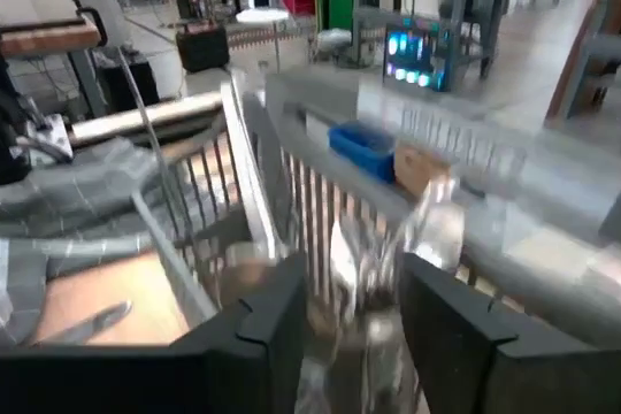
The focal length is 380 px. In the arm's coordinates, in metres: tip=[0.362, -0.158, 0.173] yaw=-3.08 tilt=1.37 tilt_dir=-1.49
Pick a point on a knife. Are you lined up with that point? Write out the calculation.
Knife: at (75, 335)
Where the gripper would land if lowered straight down: (357, 379)
Gap right in the image: about -0.222 m
Gap up in the image: about 0.116 m
Image right, in the arm's axes = (cos(yaw), sin(yaw)) = (cos(-3.08), sin(-3.08)) = (-0.998, -0.062)
Image up, in the arm's axes = (-sin(yaw), cos(yaw)) = (0.062, -0.998)
Move = gap right * image right + gap up * image up = -0.222 * (-0.998, -0.062) + 0.116 * (0.062, -0.998) = (0.229, -0.102) m
Goal = tip + move = (0.362, -0.158) + (0.229, -0.102) = (0.591, -0.260) m
Distance to move = sqrt(0.229^2 + (-0.102)^2) = 0.251 m
Lined up (within 0.02 m)? 0.251 >= 0.02, so no
